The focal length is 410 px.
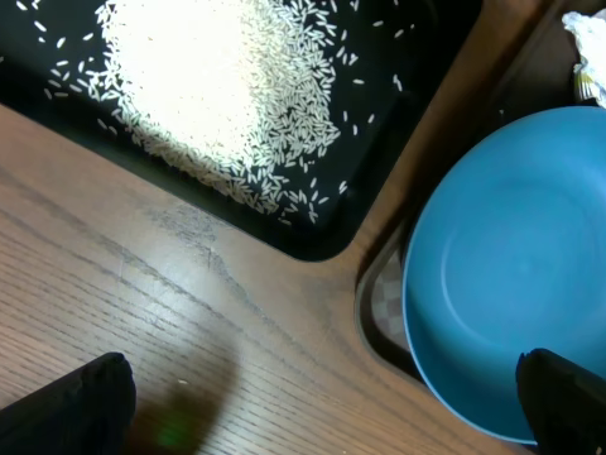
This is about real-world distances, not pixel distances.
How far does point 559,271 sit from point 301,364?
19.1cm

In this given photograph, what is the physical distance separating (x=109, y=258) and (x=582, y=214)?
1.025ft

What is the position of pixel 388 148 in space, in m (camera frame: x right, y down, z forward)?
(0.052, -0.048, 0.246)

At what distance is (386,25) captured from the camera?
24.7 centimetres

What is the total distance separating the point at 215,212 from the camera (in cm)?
23.3

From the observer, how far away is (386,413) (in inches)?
11.28

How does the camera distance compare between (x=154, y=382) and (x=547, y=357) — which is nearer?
(x=547, y=357)

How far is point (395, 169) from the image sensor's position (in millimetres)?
261

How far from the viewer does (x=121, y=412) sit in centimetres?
9.4

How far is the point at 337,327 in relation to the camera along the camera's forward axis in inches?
10.80

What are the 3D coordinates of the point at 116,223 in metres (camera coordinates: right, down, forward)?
(-0.113, -0.003, 0.254)

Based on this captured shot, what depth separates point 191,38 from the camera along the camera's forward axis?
9.40 inches

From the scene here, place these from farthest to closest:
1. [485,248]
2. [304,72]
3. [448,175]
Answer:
[485,248] → [304,72] → [448,175]

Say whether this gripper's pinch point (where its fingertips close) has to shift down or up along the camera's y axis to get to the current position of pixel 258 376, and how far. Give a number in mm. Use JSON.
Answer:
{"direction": "down", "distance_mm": 65}

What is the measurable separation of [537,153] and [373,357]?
169mm

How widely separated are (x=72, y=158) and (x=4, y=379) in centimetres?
14.6

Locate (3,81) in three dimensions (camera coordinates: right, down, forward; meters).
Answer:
(-0.165, -0.080, 0.232)

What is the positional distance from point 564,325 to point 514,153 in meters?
0.13

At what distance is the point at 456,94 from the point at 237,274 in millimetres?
180

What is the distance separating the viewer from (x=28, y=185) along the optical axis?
0.813 ft

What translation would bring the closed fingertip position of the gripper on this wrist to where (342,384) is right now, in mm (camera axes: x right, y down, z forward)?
(24, 74, 186)

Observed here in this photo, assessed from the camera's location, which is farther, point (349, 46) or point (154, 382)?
point (154, 382)

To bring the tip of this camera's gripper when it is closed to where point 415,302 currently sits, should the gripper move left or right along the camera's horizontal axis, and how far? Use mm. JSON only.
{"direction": "right", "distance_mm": 69}

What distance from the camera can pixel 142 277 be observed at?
260 millimetres

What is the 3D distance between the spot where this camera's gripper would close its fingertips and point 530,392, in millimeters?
47

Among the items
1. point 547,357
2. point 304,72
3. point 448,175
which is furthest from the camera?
point 304,72

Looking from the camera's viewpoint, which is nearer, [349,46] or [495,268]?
[349,46]
